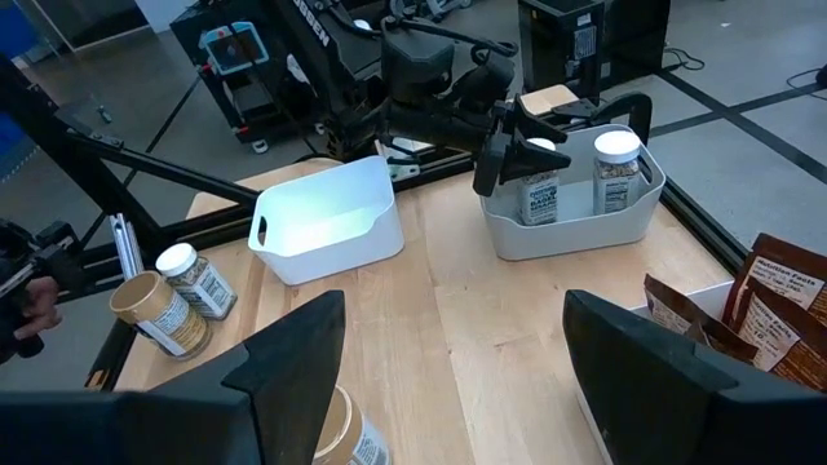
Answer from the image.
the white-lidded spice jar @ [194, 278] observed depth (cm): 51.2
